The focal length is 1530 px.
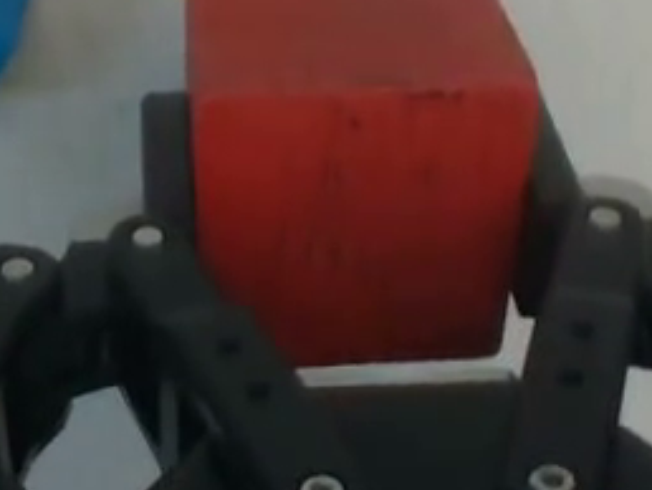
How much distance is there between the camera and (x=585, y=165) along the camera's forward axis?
1.496ft

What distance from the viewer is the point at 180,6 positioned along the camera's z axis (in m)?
0.42

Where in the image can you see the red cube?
(357, 147)

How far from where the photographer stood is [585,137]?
1.480 feet

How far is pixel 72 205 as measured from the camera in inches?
17.73
